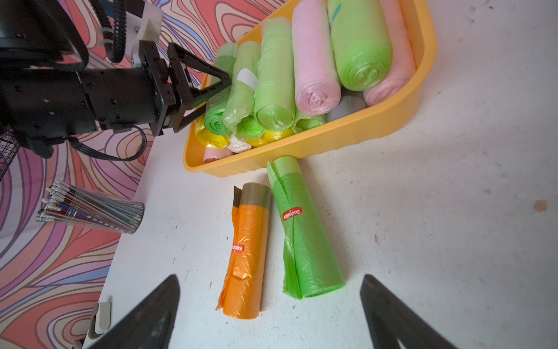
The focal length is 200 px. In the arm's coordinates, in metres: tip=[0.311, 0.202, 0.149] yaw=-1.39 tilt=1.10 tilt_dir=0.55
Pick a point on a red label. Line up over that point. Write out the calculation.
Red label: at (293, 212)
Spot straight below the gripper: (343, 289)
Offset right in the image ≈ -0.037 m
Offset up in the image ≈ 0.069 m
Image right, in the arm's axes = (cos(yaw), sin(yaw)) = (cos(-1.39), sin(-1.39)) = (0.180, -0.984)
Image up, in the arm's axes = (-sin(yaw), cos(yaw)) = (0.984, 0.180)
Move = offset right · image right + offset up · image up = -0.037 · (0.180, -0.984) + 0.069 · (0.984, 0.180) = (0.061, 0.049) m
Target = tip + move = (0.311, 0.202) + (0.061, 0.049) = (0.372, 0.251) m
Length of the move = √(0.061² + 0.049²) = 0.078 m
Lined up before the move (within 0.02 m)? 0.078 ≥ 0.02, so no
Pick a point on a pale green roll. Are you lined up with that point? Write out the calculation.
Pale green roll: at (276, 107)
Spot straight below the gripper: (343, 289)
Offset right in the image ≈ -0.024 m
Offset up in the image ≈ 0.167 m
Image right, in the arm's axes = (cos(yaw), sin(yaw)) = (cos(-1.39), sin(-1.39)) = (0.180, -0.984)
Image up, in the arm's axes = (-sin(yaw), cos(yaw)) = (0.984, 0.180)
Move = offset right · image right + offset up · image up = -0.024 · (0.180, -0.984) + 0.167 · (0.984, 0.180) = (0.160, 0.054) m
Target = tip + move = (0.311, 0.202) + (0.160, 0.054) = (0.471, 0.256) m
Length of the move = √(0.160² + 0.054²) = 0.169 m
Lined up (within 0.02 m)? 0.169 ≥ 0.02, so no
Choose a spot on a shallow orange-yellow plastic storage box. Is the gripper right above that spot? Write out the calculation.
Shallow orange-yellow plastic storage box: at (376, 121)
Spot straight below the gripper: (343, 289)
Offset right in the image ≈ 0.063 m
Offset up in the image ≈ 0.124 m
Image right, in the arm's axes = (cos(yaw), sin(yaw)) = (cos(-1.39), sin(-1.39)) = (0.180, -0.984)
Image up, in the arm's axes = (-sin(yaw), cos(yaw)) = (0.984, 0.180)
Move = offset right · image right + offset up · image up = 0.063 · (0.180, -0.984) + 0.124 · (0.984, 0.180) = (0.133, -0.040) m
Target = tip + move = (0.311, 0.202) + (0.133, -0.040) = (0.444, 0.162) m
Length of the move = √(0.133² + (-0.040)²) = 0.139 m
Lined up (within 0.02 m)? 0.139 ≥ 0.02, so no
